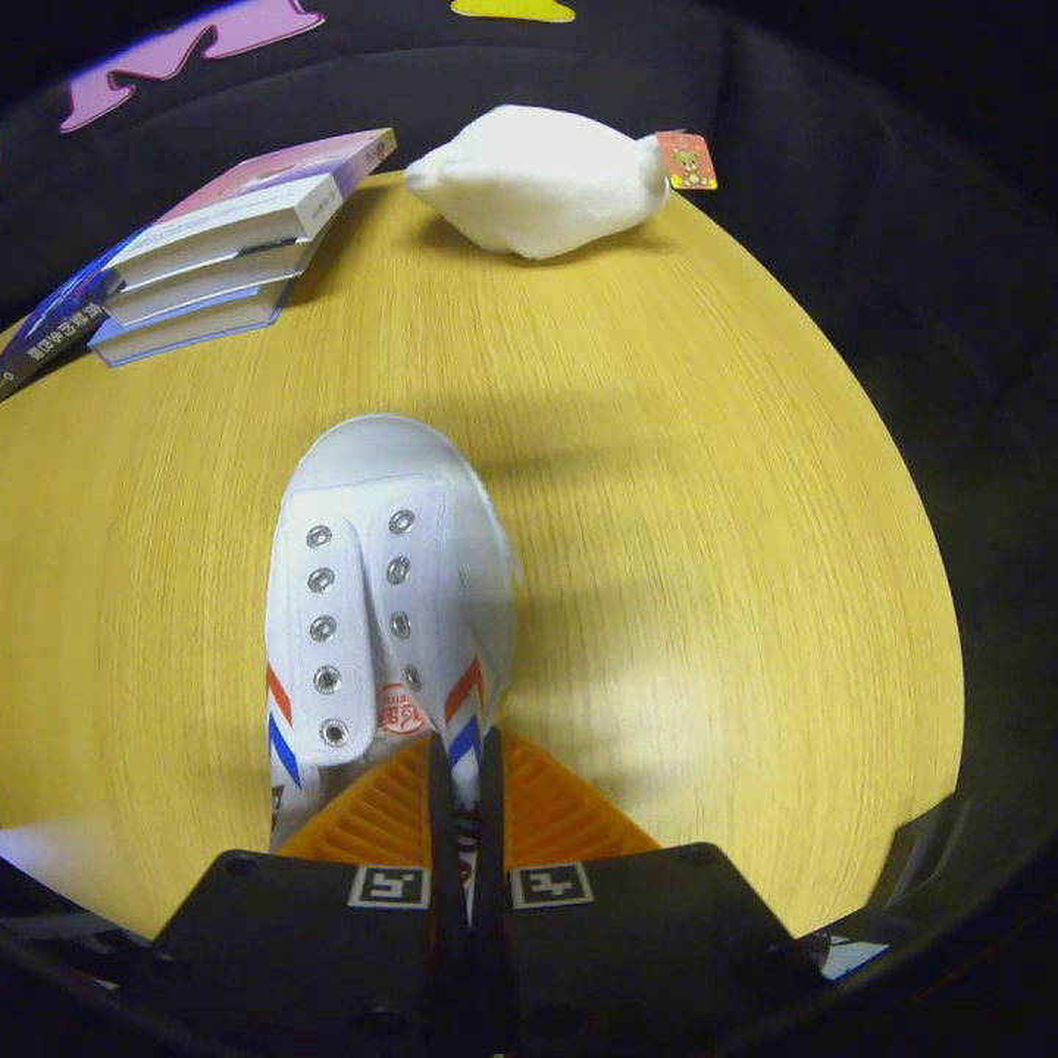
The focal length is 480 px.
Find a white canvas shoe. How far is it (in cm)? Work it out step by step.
Pixel: (378, 588)
Endpoints: (266, 628), (512, 637)
Size in pixels = √((512 - 266)² + (637 - 628)²) = 246 px
Actual size ≈ 7.9 cm
Depth = focal length · actual size / size in pixels = 480 · 7.9 / 246 = 15.4 cm
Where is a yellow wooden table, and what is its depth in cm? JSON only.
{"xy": [694, 515], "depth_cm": 18.5}
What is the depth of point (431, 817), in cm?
9.4
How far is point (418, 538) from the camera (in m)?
0.151
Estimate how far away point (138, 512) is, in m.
0.230
